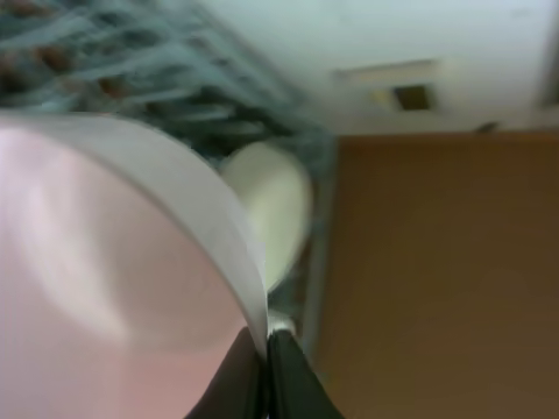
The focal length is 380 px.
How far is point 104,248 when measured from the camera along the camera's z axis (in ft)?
0.451

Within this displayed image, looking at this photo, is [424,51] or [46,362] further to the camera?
[424,51]

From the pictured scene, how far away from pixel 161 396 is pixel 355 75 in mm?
470

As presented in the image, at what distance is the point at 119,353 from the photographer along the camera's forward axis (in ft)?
0.469

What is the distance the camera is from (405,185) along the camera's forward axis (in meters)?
0.679

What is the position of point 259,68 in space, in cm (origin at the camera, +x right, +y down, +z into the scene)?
(-2.6, -18.1, 48.1)

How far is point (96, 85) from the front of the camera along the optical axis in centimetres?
32.6

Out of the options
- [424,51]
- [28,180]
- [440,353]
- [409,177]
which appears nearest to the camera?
[28,180]

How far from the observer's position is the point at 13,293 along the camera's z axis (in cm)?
13.2

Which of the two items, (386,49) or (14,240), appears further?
(386,49)

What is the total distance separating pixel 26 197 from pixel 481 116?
2.029ft

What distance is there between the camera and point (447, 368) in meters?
0.577

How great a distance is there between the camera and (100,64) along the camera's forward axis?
12.79 inches

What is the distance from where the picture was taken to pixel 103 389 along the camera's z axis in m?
0.136

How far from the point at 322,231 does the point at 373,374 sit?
246 mm

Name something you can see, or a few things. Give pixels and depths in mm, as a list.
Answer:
- pink-rimmed bowl [44,268]: 137 mm

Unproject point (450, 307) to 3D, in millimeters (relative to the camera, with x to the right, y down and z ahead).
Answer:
(265, 154, 600)

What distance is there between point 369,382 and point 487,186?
1.215 ft
